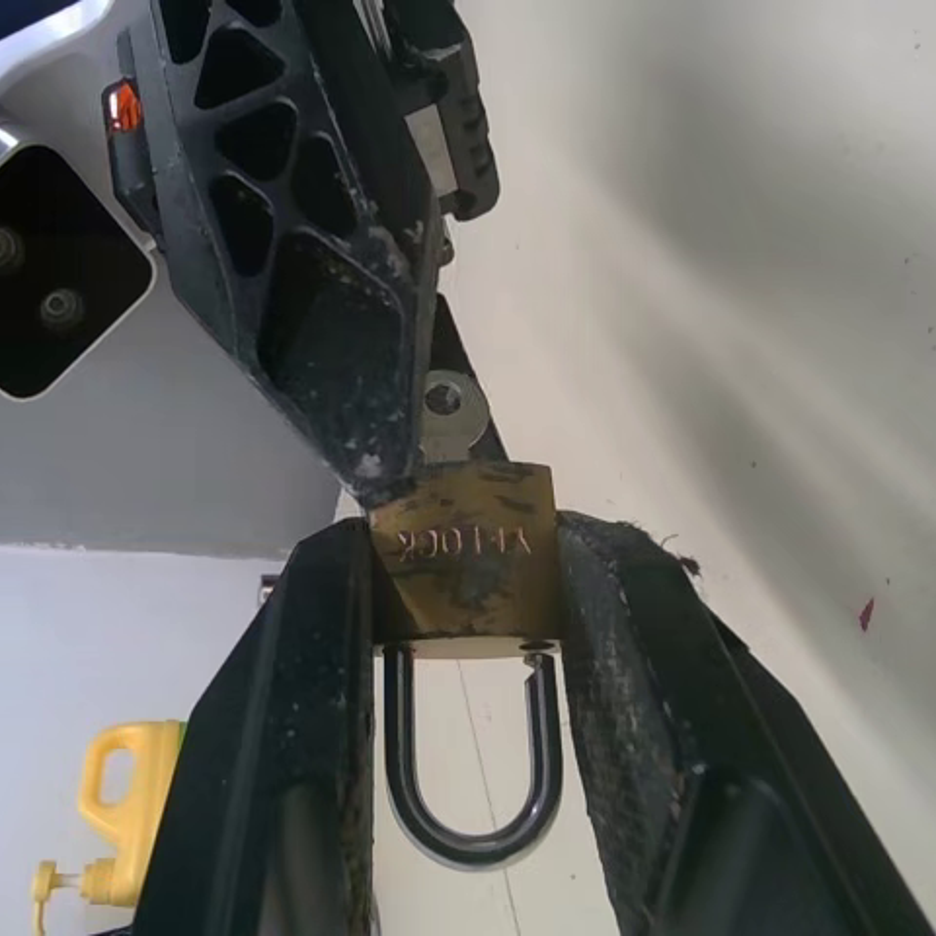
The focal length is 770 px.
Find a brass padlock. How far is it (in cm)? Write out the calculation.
Pixel: (468, 545)
Edges: (382, 562), (555, 556)
Apparent size = √((555 - 382)² + (562 - 556)²) = 173 px
Physical size ≈ 2.1 cm
Distance from the camera = focal length · physical size / apparent size = 770 · 2.1 / 173 = 9.3 cm
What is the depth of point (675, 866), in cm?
6.2
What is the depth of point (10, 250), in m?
0.13
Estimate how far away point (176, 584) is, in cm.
82.1
